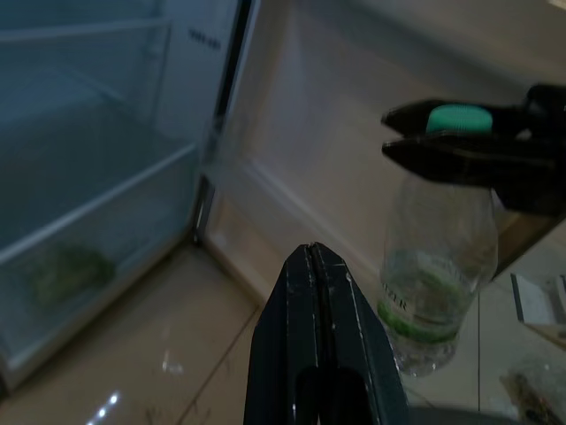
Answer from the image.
Question: Please estimate how far pixel x=203, y=61 lies from pixel x=369, y=14.
(A) 105.8 centimeters
(B) 56.4 centimeters
(C) 30.1 centimeters
Answer: (C) 30.1 centimeters

Question: How far back from the lens is pixel x=368, y=335?
(A) 16.4 centimeters
(B) 10.9 centimeters
(C) 4.9 centimeters
(D) 7.3 centimeters
Answer: (D) 7.3 centimeters

Question: depth of pixel x=203, y=61
(A) 30.0 centimeters
(B) 62.5 centimeters
Answer: (B) 62.5 centimeters

Question: Checking: how far is pixel x=369, y=14 from my camera right now?
(A) 46.6 centimeters
(B) 27.1 centimeters
Answer: (A) 46.6 centimeters

Question: Is pixel x=522, y=373 less than 180 centimeters away from where the picture was taken?
(A) Yes
(B) No
Answer: (A) Yes

Question: Tell me how far into the scene pixel x=169, y=44 sits, measured from the camera.
(A) 35.2 centimeters
(B) 114.6 centimeters
(C) 206.8 centimeters
(D) 63.5 centimeters
Answer: (D) 63.5 centimeters

Question: depth from camera for pixel x=95, y=271
(A) 64.7 centimeters
(B) 40.2 centimeters
(C) 104.2 centimeters
Answer: (A) 64.7 centimeters

Question: What depth does the camera see pixel x=297, y=85 at?
(A) 110.6 centimeters
(B) 57.6 centimeters
Answer: (B) 57.6 centimeters

